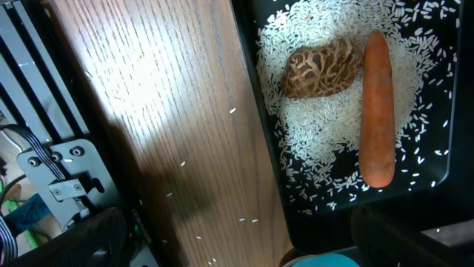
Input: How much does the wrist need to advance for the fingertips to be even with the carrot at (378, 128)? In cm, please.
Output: about 10.6 centimeters
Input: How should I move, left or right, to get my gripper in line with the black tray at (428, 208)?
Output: right
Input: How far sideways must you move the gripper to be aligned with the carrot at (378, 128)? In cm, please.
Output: right by 11.4 centimeters
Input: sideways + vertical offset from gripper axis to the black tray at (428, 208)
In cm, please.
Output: right by 19.1 centimeters and down by 10.0 centimeters
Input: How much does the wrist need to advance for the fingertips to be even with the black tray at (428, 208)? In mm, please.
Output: about 112 millimeters
